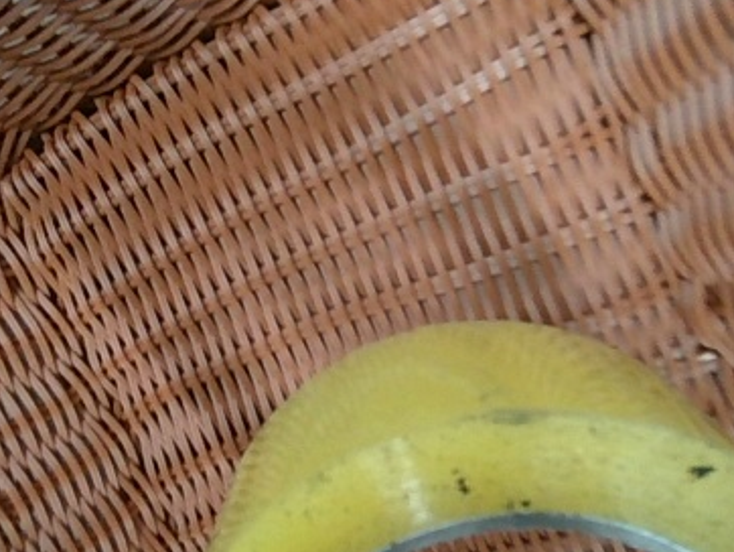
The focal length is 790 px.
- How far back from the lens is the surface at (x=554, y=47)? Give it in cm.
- Roughly 21.4 centimeters.
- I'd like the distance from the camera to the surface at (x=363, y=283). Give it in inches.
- Roughly 9.1 inches.
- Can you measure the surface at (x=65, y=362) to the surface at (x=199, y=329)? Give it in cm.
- About 4.6 centimeters, straight-line.
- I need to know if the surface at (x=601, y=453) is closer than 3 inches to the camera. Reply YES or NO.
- NO
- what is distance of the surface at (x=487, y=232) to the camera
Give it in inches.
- About 8.8 inches from the camera.
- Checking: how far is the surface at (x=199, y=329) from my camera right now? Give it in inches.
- Depth: 9.5 inches.
